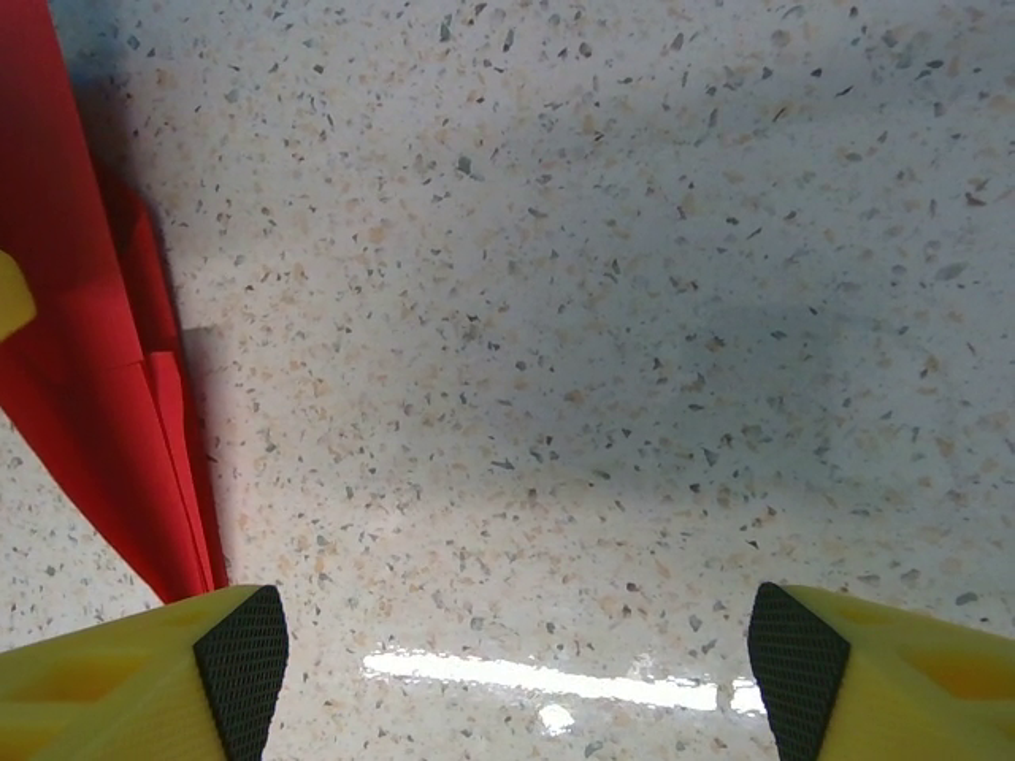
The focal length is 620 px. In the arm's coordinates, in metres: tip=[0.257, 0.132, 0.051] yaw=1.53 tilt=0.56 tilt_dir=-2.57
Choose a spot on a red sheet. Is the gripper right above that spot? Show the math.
Red sheet: pixel (97, 397)
Spot straight below the gripper: (586, 544)
Gap right in the image ≈ -0.140 m
Gap up in the image ≈ 0.031 m
Image right, in the arm's axes = (cos(yaw), sin(yaw)) = (cos(1.53), sin(1.53)) = (0.041, 0.999)
Image up, in the arm's axes = (-sin(yaw), cos(yaw)) = (-0.999, 0.041)
Move = gap right * image right + gap up * image up = -0.140 * (0.041, 0.999) + 0.031 * (-0.999, 0.041) = (-0.037, -0.139) m
Goal = tip + move = (0.257, 0.132) + (-0.037, -0.139) = (0.220, -0.007) m
Distance to move = sqrt((-0.037)^2 + (-0.139)^2) = 0.144 m
Lined up (within 0.02 m)? 0.144 >= 0.02, so no
